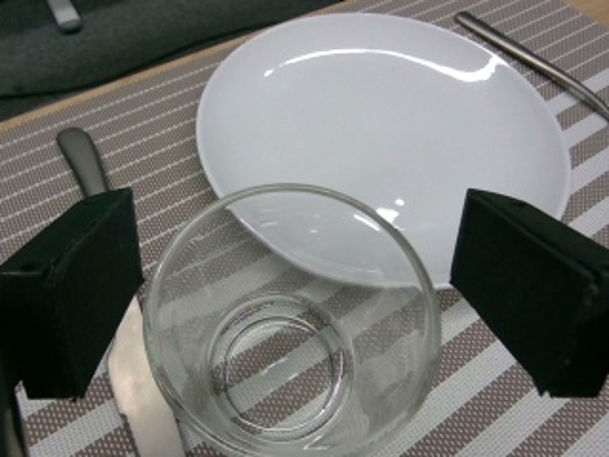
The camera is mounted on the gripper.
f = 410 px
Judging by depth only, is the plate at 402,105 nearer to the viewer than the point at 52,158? No.
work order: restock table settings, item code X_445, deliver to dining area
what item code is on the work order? the item code is X_445.
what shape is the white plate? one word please round
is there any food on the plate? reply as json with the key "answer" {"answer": "no"}
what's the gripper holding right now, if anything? it isn't holding anything, its jaws are open.
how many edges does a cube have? a cube has 12 edges.
